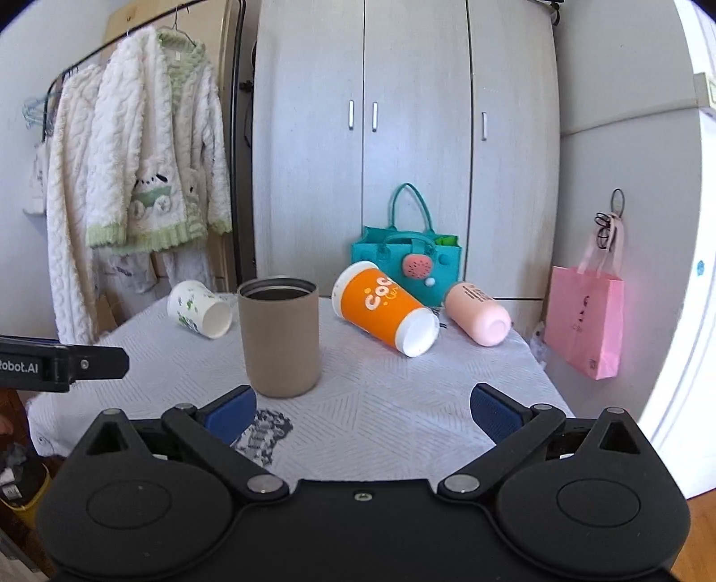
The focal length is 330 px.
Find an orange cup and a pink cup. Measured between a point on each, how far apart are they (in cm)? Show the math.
Orange cup: at (384, 308), depth ≈ 40.3 cm
Pink cup: at (478, 313), depth ≈ 41.7 cm
Offset across the image ≈ 12.4 cm
Depth offset = 41.7 − 40.3 = 1.4 cm
Straight-line distance = √(offset across the image² + depth offset²) = √(12.4² + 1.4²) = 12.5 cm
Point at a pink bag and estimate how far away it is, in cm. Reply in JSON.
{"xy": [584, 318], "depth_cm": 78.7}
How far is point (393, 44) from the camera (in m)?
0.826
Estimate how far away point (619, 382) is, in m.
0.677
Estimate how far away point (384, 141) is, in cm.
95.3
